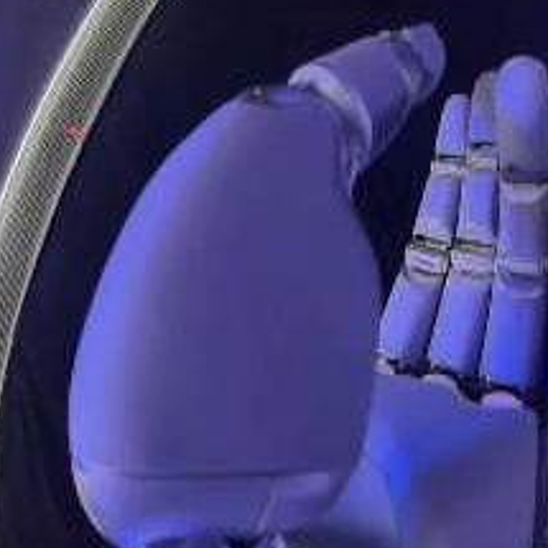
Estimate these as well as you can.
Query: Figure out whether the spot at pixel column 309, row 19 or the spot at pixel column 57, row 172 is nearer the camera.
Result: the spot at pixel column 309, row 19
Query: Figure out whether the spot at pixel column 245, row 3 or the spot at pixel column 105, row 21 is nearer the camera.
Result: the spot at pixel column 245, row 3
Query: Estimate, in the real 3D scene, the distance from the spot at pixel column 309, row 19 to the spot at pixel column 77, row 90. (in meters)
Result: 1.01 meters
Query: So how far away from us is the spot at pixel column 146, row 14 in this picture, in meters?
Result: 1.30 meters
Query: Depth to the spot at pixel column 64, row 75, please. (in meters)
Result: 1.17 meters
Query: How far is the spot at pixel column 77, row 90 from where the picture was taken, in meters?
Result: 1.21 meters
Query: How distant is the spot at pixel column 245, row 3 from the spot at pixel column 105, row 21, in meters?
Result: 0.72 meters
